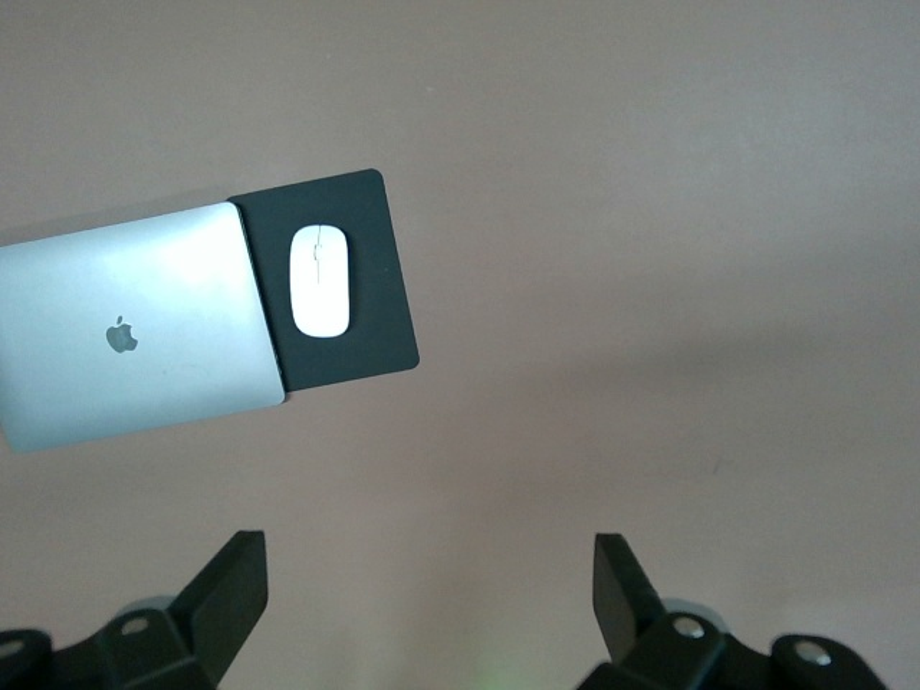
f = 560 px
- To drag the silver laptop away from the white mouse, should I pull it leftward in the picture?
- yes
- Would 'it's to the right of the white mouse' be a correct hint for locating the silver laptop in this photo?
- no
